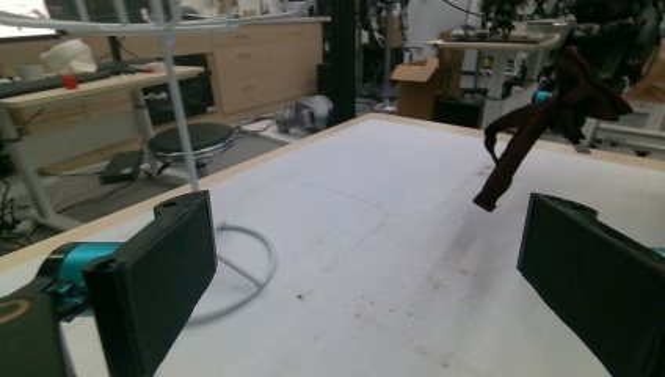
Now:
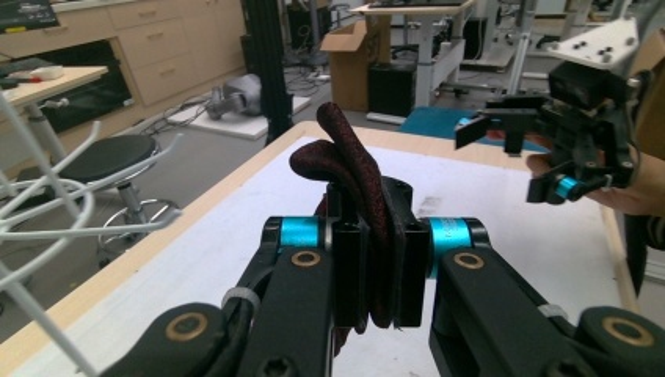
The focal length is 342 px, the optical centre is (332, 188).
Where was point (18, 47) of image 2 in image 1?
[141, 50]
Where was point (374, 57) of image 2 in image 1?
[442, 90]
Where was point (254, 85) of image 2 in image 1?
[324, 105]
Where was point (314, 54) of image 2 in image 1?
[383, 87]
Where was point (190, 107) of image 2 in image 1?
[262, 121]
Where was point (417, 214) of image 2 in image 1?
[474, 175]
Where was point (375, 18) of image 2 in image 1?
[448, 54]
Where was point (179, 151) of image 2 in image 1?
[247, 155]
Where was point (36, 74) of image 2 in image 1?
[150, 66]
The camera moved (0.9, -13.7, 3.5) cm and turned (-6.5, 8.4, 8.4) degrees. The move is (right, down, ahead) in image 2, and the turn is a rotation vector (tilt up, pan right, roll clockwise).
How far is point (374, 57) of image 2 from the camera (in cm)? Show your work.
Same point in image 1: (442, 90)
Lens distortion: small
Without the rotation = (442, 90) rotated by (6.5, -8.4, -8.4) degrees = (374, 39)
Parallax in y = 39 - 57 = -18 px
Pixels from centre = 39 - 188 = -149 px
Depth = (focal length · move down - pixels from centre · move ahead) / parallax = (342 · (-13.7) - (-149) · 3.5) / (-18) = (-4685.4 - (-521.5)) / (-18) = -4163.9 / (-18) = 231.3 cm
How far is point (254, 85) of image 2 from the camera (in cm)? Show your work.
Same point in image 1: (324, 105)
Lens distortion: small
Without the rotation = (324, 105) rotated by (6.5, -8.4, -8.4) degrees = (257, 67)
Parallax in y = 67 - 85 = -18 px
Pixels from centre = 67 - 188 = -121 px
Depth = (focal length · move down - pixels from centre · move ahead) / parallax = (342 · (-13.7) - (-121) · 3.5) / (-18) = (-4685.4 - (-423.5)) / (-18) = -4261.9 / (-18) = 236.8 cm
